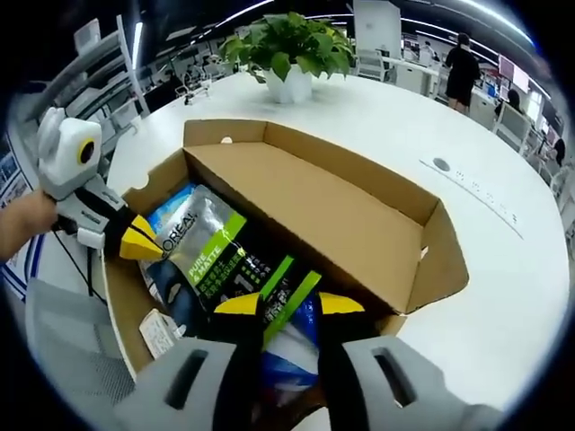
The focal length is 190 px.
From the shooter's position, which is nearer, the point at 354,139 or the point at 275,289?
the point at 275,289

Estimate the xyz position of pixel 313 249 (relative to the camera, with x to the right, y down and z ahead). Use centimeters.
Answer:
(1.5, 2.2, 11.0)

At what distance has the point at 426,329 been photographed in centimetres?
12.4

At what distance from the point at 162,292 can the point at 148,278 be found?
4.5cm

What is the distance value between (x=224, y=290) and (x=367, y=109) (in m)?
0.531

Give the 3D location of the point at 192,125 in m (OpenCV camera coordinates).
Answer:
(-0.133, -0.122, 0.221)

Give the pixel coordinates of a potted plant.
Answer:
(287, 45)

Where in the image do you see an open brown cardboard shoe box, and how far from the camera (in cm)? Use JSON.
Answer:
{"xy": [314, 199], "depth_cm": 16.5}

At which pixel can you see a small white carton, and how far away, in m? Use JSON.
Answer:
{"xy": [154, 330], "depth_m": 0.100}

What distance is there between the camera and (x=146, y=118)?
0.987 meters

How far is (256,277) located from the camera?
0.131 m

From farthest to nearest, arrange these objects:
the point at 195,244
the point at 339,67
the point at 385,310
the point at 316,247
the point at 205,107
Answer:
1. the point at 205,107
2. the point at 339,67
3. the point at 195,244
4. the point at 316,247
5. the point at 385,310

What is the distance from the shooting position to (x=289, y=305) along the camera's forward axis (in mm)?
114

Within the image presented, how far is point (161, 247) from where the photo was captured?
0.162 metres

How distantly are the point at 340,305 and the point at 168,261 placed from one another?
0.162 meters

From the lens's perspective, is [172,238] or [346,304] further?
[172,238]

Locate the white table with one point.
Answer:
(503, 296)

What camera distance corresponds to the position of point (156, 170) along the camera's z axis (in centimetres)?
20.5

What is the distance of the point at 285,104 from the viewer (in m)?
0.506

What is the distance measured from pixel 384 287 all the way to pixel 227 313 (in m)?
0.084

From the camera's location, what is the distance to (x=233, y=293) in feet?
0.428
